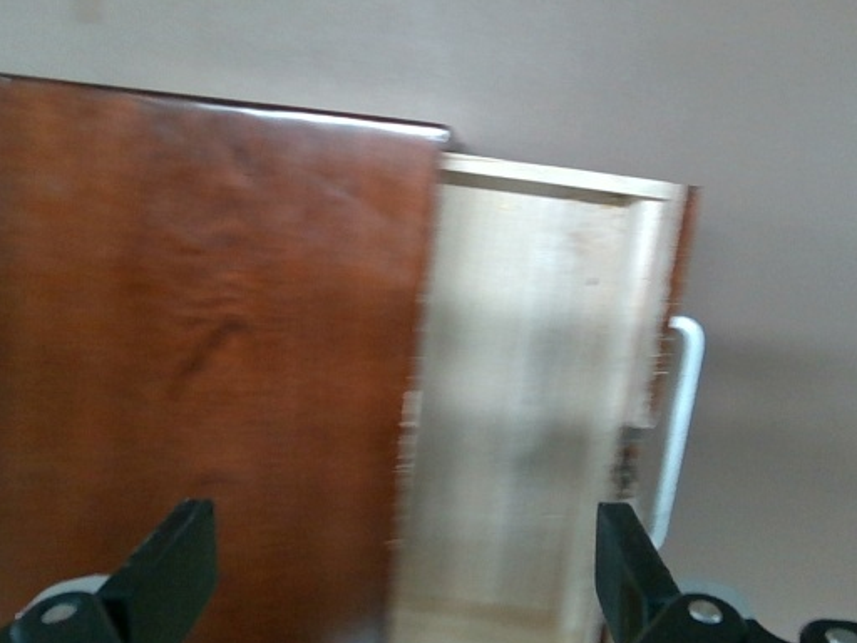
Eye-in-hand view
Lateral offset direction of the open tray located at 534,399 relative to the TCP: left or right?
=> Right.
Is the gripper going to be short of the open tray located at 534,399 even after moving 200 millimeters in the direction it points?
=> Yes.
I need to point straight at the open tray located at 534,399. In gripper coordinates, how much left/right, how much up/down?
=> Right by 69 millimeters, down by 48 millimeters.
